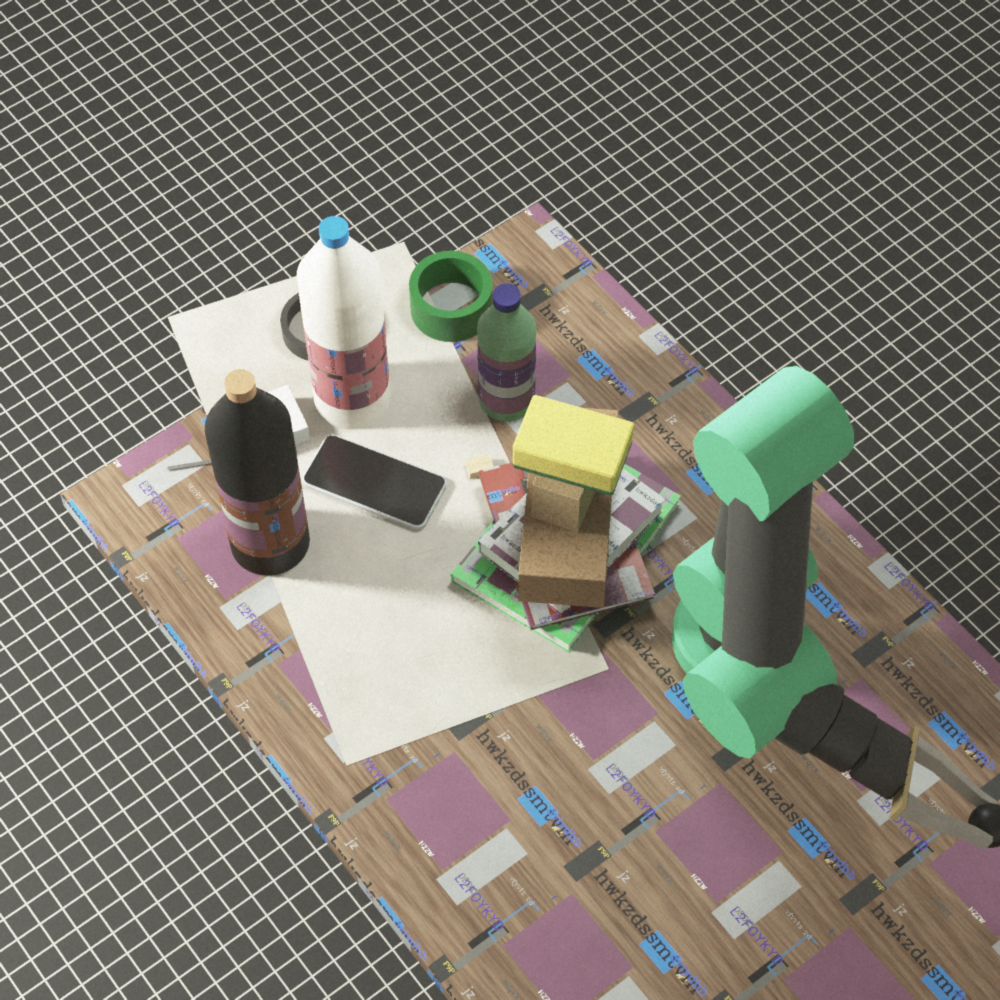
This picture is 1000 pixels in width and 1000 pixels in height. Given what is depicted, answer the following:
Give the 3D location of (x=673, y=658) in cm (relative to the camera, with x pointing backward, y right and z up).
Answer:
(-227.0, 18.5, -16.9)

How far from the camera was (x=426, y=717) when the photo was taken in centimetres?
223.5

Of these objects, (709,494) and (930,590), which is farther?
(930,590)

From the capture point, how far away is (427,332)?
8.144 feet

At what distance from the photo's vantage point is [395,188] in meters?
3.55

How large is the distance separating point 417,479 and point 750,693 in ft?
1.84

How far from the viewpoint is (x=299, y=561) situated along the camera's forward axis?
7.643 feet

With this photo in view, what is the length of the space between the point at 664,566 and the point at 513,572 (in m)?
0.17

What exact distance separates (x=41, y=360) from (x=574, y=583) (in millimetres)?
1454

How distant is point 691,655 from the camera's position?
2.23 metres

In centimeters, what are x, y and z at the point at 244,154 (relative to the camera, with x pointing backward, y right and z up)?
(-358.9, -43.1, 58.3)

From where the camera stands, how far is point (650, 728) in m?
2.23

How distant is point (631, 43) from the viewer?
3.72 metres

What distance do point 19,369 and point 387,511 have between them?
3.970ft

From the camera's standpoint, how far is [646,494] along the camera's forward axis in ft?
7.59

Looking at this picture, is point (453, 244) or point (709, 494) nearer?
point (709, 494)

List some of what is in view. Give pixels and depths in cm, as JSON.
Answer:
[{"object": "phone", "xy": [374, 482], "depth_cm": 237.5}, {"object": "block", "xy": [478, 465], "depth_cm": 238.3}]

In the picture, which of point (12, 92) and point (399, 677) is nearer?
point (399, 677)
